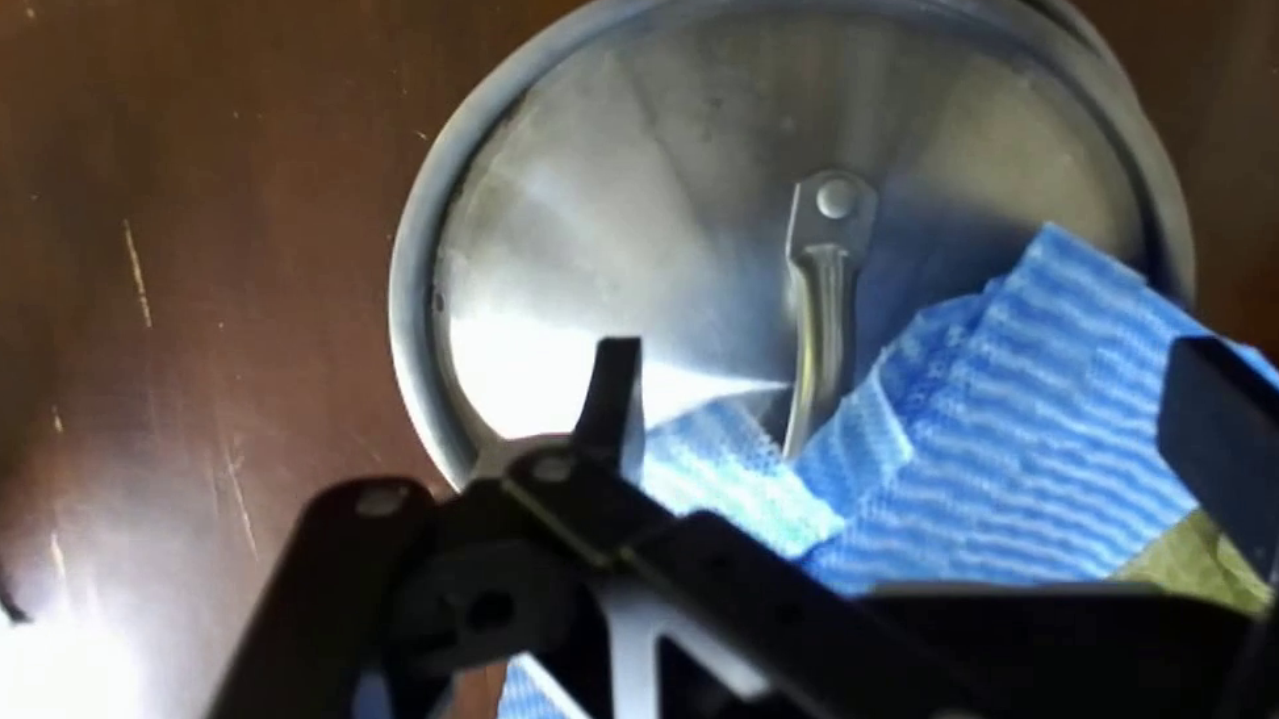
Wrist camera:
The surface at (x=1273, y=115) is zero centimetres above the table.
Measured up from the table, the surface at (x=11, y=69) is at zero centimetres.
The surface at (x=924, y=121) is nine centimetres above the table.
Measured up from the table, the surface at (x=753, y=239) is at ten centimetres.
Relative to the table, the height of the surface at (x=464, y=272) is eight centimetres.
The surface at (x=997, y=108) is nine centimetres above the table.
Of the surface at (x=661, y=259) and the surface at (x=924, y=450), the surface at (x=661, y=259) is lower.
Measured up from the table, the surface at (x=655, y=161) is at nine centimetres.
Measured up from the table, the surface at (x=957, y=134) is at nine centimetres.
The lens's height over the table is thirty centimetres.
